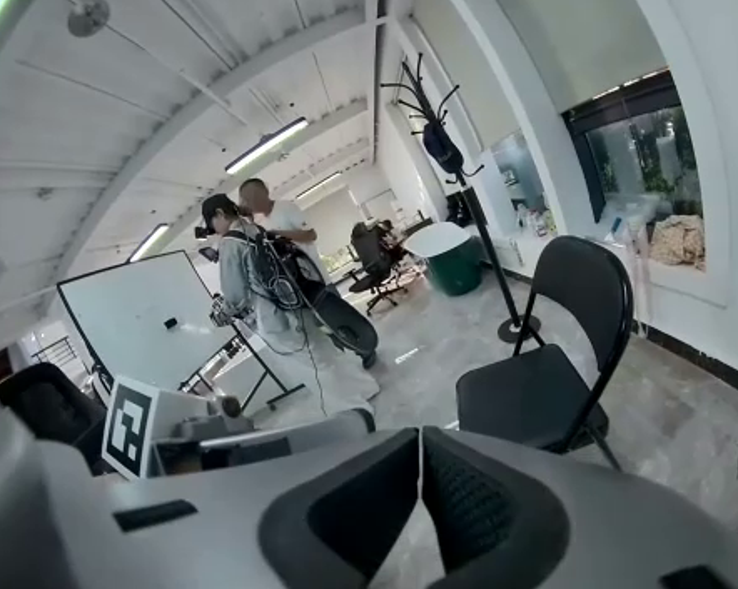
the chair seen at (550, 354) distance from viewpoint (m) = 0.70
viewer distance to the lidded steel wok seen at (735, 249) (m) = Not in frame.
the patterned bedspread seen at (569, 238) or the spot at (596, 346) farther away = Patterned bedspread not found.
